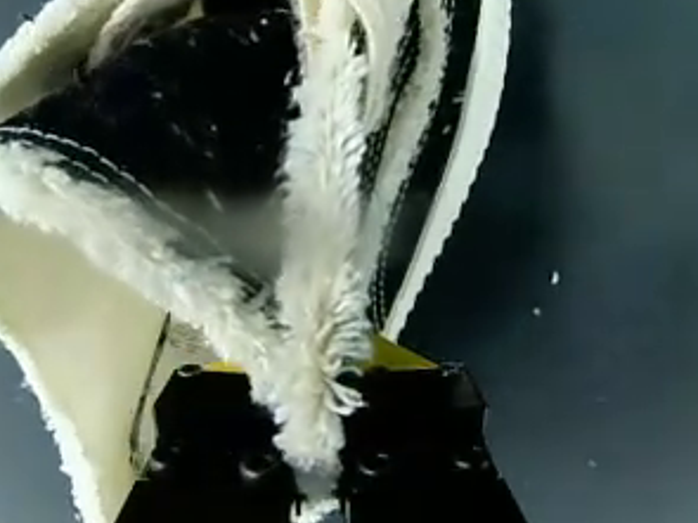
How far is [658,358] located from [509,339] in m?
0.071

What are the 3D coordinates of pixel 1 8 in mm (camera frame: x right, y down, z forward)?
(-159, -105, 164)

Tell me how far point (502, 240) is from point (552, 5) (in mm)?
86

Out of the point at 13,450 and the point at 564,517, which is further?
the point at 13,450

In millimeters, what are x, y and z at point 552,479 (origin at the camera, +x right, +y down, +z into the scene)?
(89, 101, 195)

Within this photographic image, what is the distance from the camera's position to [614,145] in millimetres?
160

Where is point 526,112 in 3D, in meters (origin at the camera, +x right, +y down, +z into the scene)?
(0.062, -0.049, 0.160)

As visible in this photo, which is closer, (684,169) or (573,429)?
(684,169)

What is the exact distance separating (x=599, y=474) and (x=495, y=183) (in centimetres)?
14.6

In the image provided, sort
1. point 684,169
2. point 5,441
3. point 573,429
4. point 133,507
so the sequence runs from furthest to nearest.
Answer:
point 5,441, point 573,429, point 684,169, point 133,507

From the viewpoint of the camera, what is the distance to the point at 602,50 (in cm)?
15.2

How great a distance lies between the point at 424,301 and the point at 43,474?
225 mm

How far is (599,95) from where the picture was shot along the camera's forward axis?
0.513ft

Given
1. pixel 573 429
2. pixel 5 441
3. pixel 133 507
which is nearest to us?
pixel 133 507

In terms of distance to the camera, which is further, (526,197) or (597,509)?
(597,509)

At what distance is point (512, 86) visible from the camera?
158 millimetres

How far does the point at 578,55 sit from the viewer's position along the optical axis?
0.504 ft

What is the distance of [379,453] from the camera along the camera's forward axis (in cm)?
8.2

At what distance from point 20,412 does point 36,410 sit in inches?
0.56

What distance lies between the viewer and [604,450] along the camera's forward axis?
0.190m

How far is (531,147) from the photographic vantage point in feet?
0.534

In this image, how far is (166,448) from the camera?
0.267 ft
